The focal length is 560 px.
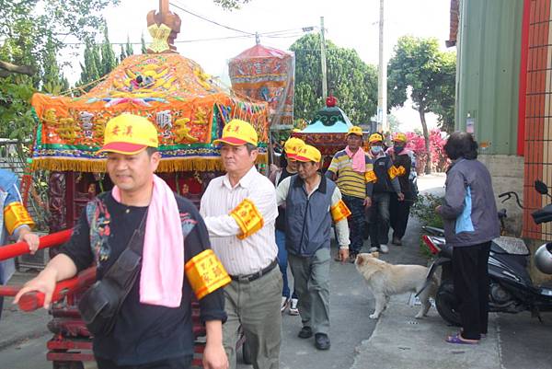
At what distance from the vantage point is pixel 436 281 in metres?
6.23

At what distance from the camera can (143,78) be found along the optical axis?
4734mm

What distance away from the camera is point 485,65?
738 centimetres

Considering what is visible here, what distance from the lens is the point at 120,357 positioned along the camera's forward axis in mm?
2262

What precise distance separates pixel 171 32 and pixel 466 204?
301cm

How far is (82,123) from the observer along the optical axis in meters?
4.40

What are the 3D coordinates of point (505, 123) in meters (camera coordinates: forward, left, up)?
(7.18, -2.94, 0.78)

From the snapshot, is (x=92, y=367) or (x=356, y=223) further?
(x=356, y=223)

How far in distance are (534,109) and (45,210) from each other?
22.2ft

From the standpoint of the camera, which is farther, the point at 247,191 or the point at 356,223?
the point at 356,223

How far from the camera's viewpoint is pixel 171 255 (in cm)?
229

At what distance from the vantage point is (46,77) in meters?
11.4

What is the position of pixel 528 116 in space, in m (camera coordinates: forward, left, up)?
(6.28, -2.83, 0.76)

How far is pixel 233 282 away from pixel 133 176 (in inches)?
56.8

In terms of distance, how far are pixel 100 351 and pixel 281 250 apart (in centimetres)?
323

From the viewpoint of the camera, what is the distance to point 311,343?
16.9ft

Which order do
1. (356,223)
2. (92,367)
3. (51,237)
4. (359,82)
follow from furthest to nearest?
(359,82) > (356,223) > (92,367) > (51,237)

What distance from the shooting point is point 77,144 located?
444 cm

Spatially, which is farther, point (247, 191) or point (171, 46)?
point (171, 46)

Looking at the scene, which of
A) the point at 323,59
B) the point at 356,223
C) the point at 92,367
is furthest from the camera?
the point at 323,59

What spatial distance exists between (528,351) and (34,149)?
4.46 meters

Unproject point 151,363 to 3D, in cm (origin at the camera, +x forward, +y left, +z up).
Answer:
(227, 50, -72)

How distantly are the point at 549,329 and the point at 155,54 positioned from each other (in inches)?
177
